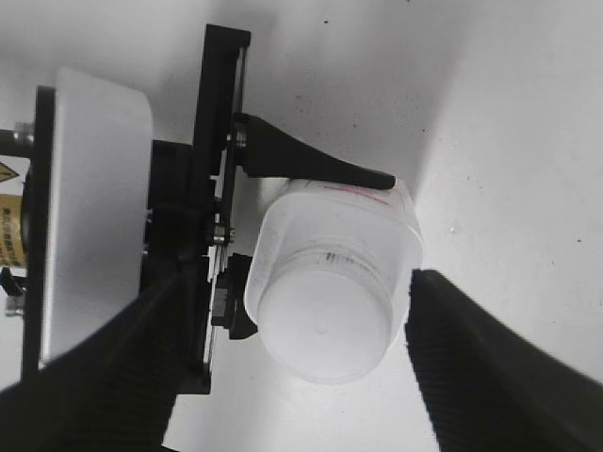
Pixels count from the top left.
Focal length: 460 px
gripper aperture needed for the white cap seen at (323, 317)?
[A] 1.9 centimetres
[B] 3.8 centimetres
B
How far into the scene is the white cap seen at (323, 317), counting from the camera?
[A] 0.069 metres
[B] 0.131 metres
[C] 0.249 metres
B
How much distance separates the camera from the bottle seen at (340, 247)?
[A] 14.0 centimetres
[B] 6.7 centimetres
A
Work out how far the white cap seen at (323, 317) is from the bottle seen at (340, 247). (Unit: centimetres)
2.2 centimetres
